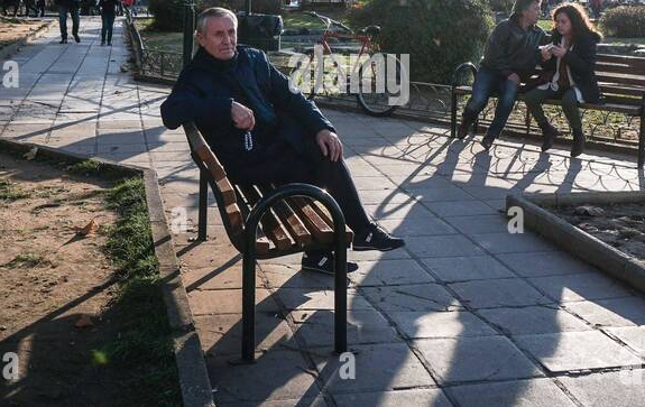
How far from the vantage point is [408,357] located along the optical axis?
13.9ft

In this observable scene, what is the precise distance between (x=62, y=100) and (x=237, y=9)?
1419cm

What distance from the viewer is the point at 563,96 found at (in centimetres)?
904

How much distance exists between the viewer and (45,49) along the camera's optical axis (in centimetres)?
2152

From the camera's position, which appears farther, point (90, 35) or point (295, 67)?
point (90, 35)

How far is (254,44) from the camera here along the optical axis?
20.1 m

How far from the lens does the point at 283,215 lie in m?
4.69

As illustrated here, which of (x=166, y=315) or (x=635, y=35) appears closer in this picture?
(x=166, y=315)

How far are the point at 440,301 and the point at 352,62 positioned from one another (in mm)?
8875

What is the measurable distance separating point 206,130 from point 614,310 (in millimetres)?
2349

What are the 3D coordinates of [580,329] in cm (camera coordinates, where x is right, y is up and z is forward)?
(124, -60, 460)

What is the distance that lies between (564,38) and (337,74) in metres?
6.18

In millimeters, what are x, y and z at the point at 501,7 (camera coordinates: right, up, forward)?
(6996, 7639, 36581)

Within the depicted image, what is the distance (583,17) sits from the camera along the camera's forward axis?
908 centimetres

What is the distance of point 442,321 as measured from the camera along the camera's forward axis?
185 inches

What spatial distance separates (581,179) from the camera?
808cm

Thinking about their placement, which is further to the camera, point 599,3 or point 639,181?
point 599,3

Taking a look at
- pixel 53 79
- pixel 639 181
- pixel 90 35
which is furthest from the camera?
pixel 90 35

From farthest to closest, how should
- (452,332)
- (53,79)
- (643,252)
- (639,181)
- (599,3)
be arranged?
1. (599,3)
2. (53,79)
3. (639,181)
4. (643,252)
5. (452,332)

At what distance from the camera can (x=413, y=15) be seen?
13578mm

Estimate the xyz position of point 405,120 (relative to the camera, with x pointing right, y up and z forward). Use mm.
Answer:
(1032, 1032, 11791)

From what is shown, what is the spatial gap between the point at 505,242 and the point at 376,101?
258 inches

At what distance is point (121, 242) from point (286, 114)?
1.34 metres
